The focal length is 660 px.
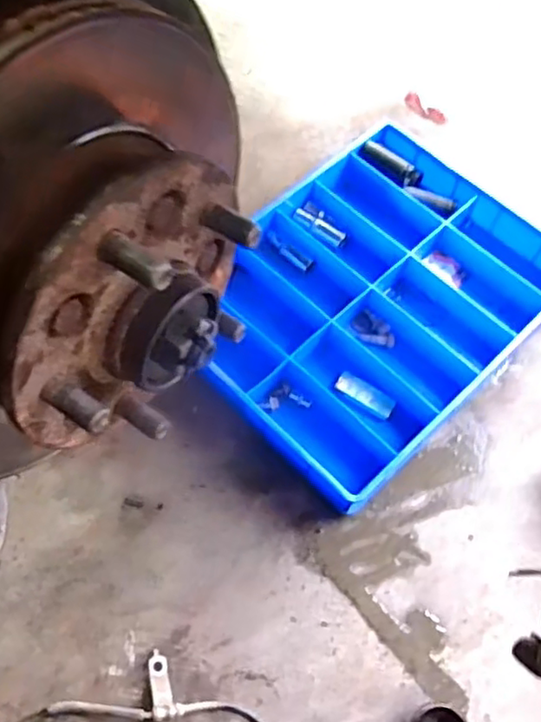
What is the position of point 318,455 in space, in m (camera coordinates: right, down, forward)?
(0.056, 0.110, 0.761)

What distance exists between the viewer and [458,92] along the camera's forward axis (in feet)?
3.385

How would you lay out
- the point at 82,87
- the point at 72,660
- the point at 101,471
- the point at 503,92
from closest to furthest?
the point at 82,87, the point at 72,660, the point at 101,471, the point at 503,92

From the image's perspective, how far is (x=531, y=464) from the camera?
0.773 metres

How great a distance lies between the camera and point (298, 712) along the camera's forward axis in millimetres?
651

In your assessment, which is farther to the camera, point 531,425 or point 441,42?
point 441,42

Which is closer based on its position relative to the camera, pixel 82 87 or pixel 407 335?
pixel 82 87

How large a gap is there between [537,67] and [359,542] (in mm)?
819

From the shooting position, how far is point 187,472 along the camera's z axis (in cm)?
75.5

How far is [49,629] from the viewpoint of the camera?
0.675 meters

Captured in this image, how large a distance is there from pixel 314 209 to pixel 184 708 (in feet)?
2.049

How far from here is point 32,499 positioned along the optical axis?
722 mm

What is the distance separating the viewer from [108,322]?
11.86 inches

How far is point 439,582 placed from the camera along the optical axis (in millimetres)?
707

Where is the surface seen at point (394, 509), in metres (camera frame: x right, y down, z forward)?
(0.140, 0.169, 0.744)

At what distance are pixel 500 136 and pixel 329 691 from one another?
0.801 m

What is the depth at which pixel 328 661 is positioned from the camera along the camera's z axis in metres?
0.673

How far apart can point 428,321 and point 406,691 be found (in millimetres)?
437

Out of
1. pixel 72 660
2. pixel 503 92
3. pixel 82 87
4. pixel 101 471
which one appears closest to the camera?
pixel 82 87

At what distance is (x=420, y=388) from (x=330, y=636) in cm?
29.3

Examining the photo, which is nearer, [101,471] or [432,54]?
[101,471]

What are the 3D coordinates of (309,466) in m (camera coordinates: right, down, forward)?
(0.043, 0.115, 0.714)

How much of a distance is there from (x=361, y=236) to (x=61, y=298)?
66.0cm
